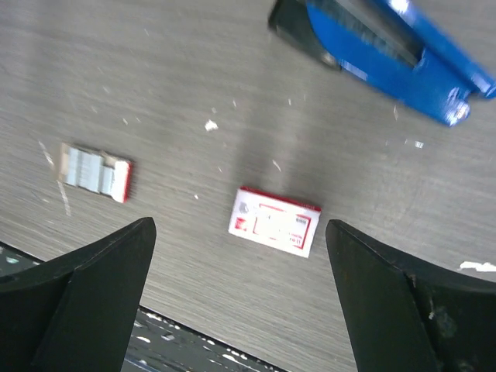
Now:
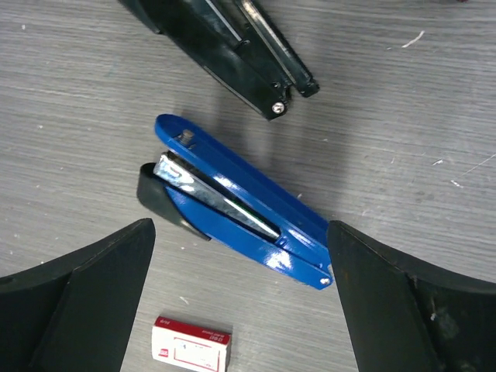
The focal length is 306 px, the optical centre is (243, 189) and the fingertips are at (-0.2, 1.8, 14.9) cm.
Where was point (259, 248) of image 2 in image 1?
[395, 77]
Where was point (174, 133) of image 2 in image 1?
out of view
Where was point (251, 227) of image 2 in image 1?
[389, 52]
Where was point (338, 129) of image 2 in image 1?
out of view
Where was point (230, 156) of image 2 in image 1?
out of view
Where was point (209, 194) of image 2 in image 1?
[350, 15]
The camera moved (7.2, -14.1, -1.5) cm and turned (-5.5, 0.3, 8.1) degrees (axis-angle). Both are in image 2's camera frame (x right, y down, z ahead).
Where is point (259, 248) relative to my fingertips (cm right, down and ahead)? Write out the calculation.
In image 1: (395, 77)
Lens distortion: small
With the camera's turn undone = (395, 77) rotated by (5.5, -0.3, -8.1) degrees = (380, 21)
Disparity in y = 21 - 248 = -227 px
Pixels from centre = 21 - 189 = -168 px
Depth = (focal length * move down - pixels from centre * move ahead) / disparity = (306 * (-14.1) - (-168) * (-1.5)) / (-227) = (-4314.6 - 252) / (-227) = -4566.6 / (-227) = 20.1 cm
Right of the camera = (x - centre x) * depth / focal length = (259 - 243) * 20.1 / 306 = 1.1 cm
Down from the camera = (y - centre y) * depth / focal length = (248 - 189) * 20.1 / 306 = 3.9 cm
Offset = (right, down, depth) - fingertips = (1.1, 3.9, 20.1) - (-0.2, 1.8, 14.9) = (1.3, 2.1, 5.2) cm
Is that point where the fingertips would close? no
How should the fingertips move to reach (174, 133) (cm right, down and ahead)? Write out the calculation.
In image 1: out of view, so can't triangulate
Depth ~ 18.2 cm
Right of the camera = (x - centre x) * depth / focal length = (174 - 243) * 18.2 / 306 = -4.1 cm
Down from the camera = (y - centre y) * depth / focal length = (133 - 189) * 18.2 / 306 = -3.3 cm
Offset = (right, down, depth) - fingertips = (-4.1, -3.3, 18.2) - (-0.2, 1.8, 14.9) = (-3.9, -5.1, 3.3) cm
Is that point where the fingertips would close? no
